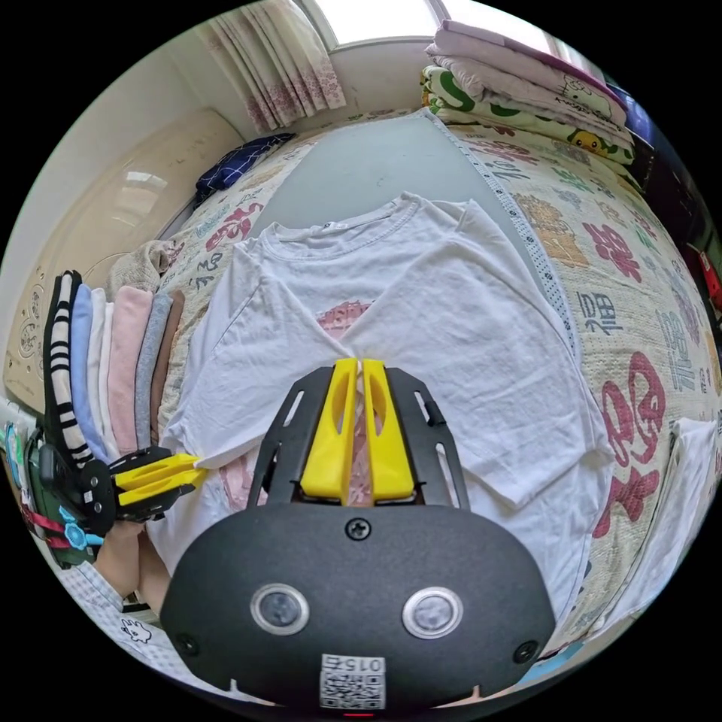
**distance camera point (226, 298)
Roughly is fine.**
Roughly 37 centimeters from the viewpoint.

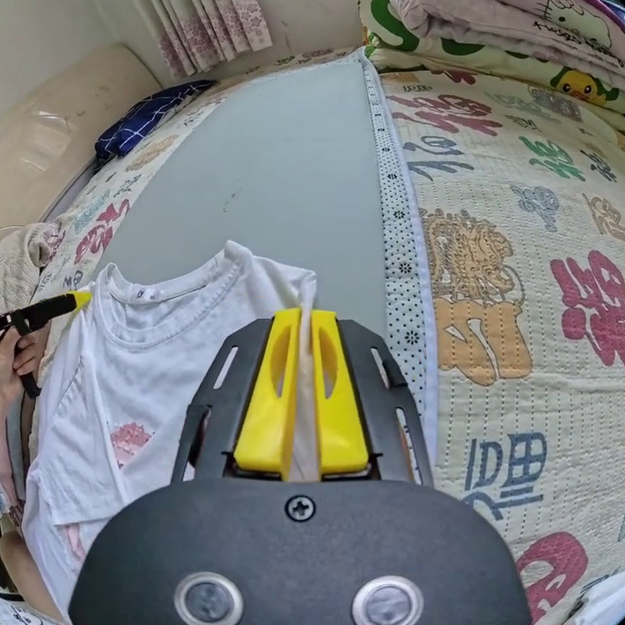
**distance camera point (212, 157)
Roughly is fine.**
Roughly 49 centimeters from the viewpoint.

